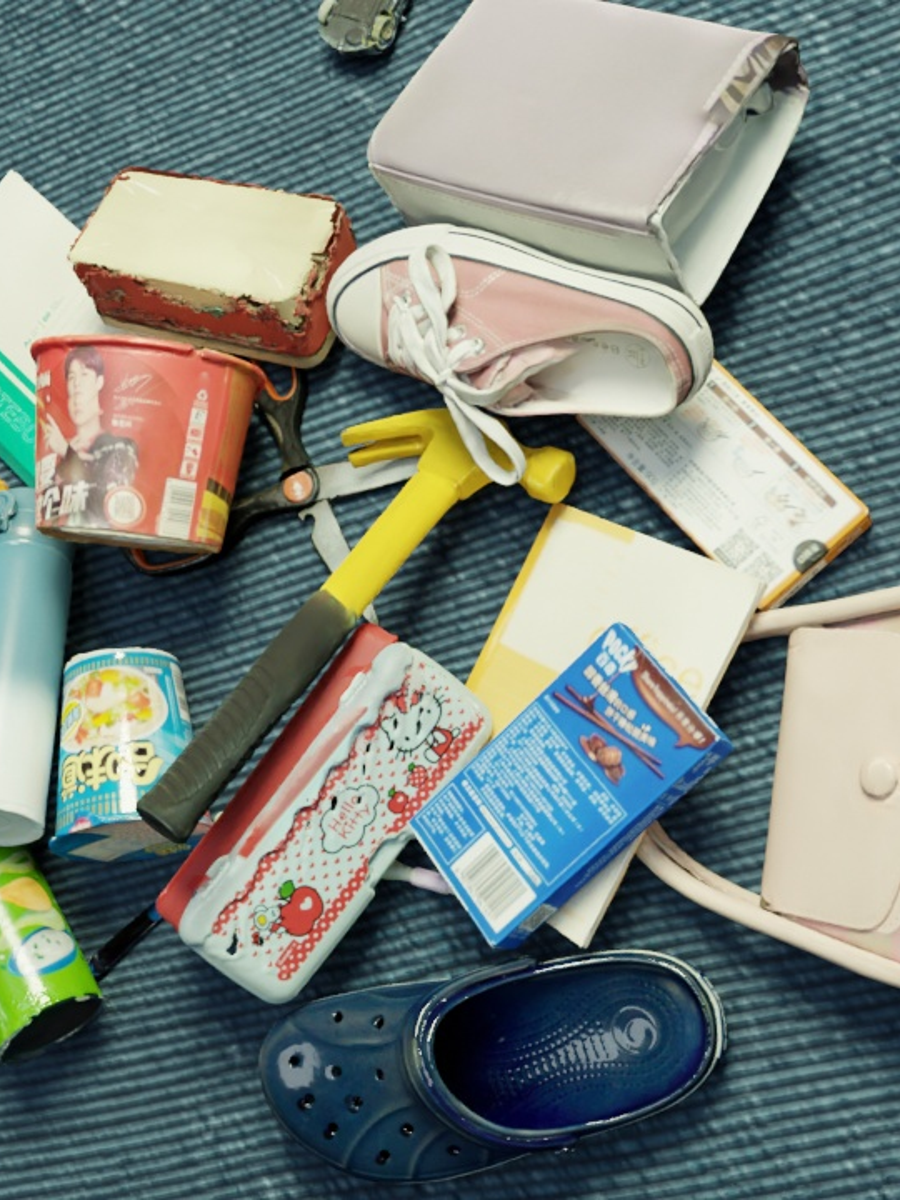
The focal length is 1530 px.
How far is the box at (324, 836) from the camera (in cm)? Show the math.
Edge pixels: (437, 662), (212, 966)
Actual size across the view ≈ 20.8 cm
Size in the image = √((437 − 212)² + (966 − 662)²) = 378 px
Depth = focal length × actual size / size in the image = 1530 × 20.8 / 378 = 84.2 cm
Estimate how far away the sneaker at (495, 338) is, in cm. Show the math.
Edge pixels: (329, 282), (698, 391)
Actual size across the view ≈ 20.6 cm
Size in the image = √((698 − 329)² + (391 − 282)²) = 385 px
Depth = focal length × actual size / size in the image = 1530 × 20.6 / 385 = 81.9 cm
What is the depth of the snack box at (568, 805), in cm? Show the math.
Edge pixels: (457, 896), (680, 685)
Actual size across the view ≈ 15.6 cm
Size in the image = √((680 − 457)² + (896 − 685)²) = 307 px
Depth = focal length × actual size / size in the image = 1530 × 15.6 / 307 = 77.7 cm
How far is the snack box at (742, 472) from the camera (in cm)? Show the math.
Edge pixels: (587, 415), (778, 606)
Actual size across the view ≈ 14.5 cm
Size in the image = √((778 − 587)² + (606 − 415)²) = 270 px
Depth = focal length × actual size / size in the image = 1530 × 14.5 / 270 = 82.2 cm
